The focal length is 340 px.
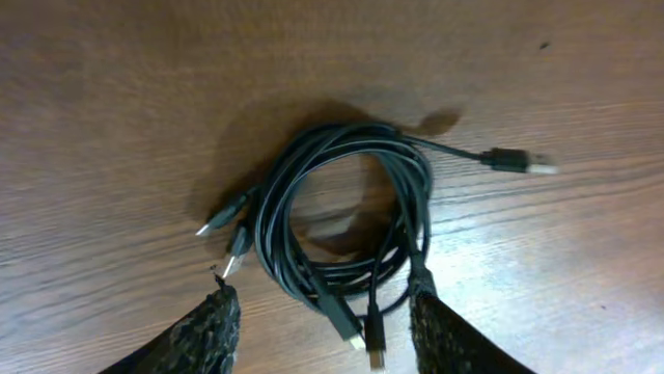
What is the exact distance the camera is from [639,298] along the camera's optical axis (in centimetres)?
31.6

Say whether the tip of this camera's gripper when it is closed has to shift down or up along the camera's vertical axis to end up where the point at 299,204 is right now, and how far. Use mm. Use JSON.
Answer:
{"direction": "up", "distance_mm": 25}

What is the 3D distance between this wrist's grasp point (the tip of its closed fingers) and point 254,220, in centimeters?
7.2

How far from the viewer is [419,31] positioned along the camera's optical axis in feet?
0.555

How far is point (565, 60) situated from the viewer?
8.12 inches

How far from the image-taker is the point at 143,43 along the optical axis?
0.132 metres

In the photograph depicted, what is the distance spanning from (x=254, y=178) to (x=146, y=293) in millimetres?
76

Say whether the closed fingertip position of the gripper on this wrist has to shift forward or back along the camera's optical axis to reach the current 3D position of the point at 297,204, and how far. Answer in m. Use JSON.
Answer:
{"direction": "forward", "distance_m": 0.078}

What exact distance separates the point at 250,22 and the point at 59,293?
145 mm

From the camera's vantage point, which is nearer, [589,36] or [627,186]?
[589,36]

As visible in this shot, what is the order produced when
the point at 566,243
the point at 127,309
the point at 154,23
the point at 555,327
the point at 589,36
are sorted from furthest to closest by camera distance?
1. the point at 555,327
2. the point at 566,243
3. the point at 589,36
4. the point at 127,309
5. the point at 154,23

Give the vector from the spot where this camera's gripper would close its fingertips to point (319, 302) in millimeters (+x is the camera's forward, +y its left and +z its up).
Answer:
(66, 6, -22)

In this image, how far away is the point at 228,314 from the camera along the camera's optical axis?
0.082 metres

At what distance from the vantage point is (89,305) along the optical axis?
0.503 ft

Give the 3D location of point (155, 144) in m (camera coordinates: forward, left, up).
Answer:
(0.144, 0.076, 0.018)

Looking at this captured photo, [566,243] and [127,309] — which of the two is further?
[566,243]

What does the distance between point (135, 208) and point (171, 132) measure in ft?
0.123

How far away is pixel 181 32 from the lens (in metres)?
0.135

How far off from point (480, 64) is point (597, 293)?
0.792ft

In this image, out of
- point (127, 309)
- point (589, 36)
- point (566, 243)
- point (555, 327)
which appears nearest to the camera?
point (127, 309)

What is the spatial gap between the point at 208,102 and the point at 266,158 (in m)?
0.036

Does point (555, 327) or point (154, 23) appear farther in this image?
point (555, 327)

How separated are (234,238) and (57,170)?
3.03 inches

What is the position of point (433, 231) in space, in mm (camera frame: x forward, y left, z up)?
(208, -62, -27)

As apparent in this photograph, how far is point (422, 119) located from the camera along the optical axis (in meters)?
0.184

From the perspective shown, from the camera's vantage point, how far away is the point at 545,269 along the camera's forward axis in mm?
256

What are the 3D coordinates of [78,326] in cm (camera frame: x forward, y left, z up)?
(15.4, 11.8, -6.4)
